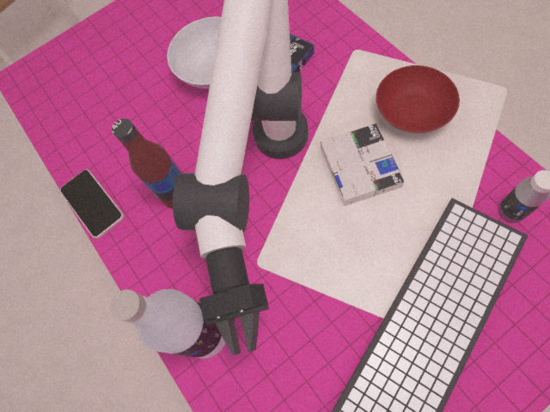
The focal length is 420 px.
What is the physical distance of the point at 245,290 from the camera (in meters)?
0.52

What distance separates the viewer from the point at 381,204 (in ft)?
2.44

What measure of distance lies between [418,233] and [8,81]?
93.4 cm

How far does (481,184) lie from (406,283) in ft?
0.76

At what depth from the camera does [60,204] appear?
1852mm

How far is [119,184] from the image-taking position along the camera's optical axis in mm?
822

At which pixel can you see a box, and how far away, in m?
(361, 164), 0.747 m

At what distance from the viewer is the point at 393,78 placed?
2.648 feet

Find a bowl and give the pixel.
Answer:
[418,99]

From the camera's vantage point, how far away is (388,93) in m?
0.81

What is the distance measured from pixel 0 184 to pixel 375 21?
74.97 inches

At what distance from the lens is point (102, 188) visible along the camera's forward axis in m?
0.81

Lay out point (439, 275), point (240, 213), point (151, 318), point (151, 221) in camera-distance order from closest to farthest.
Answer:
point (151, 318) < point (240, 213) < point (439, 275) < point (151, 221)

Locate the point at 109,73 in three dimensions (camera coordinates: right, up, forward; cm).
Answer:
(-36.3, 29.1, 93.1)

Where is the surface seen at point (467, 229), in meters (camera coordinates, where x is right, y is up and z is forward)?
(0.317, -0.039, 0.697)

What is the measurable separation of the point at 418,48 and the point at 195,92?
1435mm

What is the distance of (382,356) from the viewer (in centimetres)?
63.6

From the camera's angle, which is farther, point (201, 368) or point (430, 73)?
point (430, 73)

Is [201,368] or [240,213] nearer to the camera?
[240,213]

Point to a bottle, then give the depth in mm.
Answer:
[148,161], 643 mm
